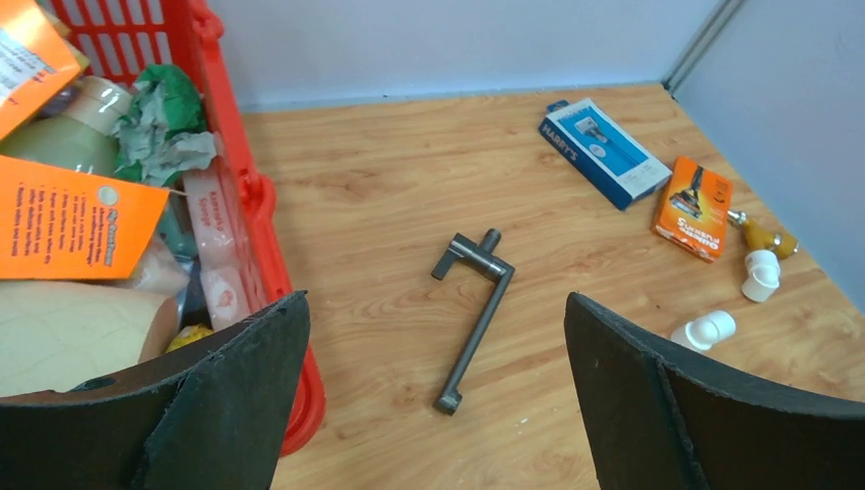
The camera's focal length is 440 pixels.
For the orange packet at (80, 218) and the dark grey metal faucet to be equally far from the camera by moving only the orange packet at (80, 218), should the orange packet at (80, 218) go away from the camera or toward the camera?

away from the camera

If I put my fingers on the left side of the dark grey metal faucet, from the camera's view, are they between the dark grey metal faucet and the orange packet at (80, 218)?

yes

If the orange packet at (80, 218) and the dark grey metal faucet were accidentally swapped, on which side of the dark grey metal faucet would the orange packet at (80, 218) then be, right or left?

right

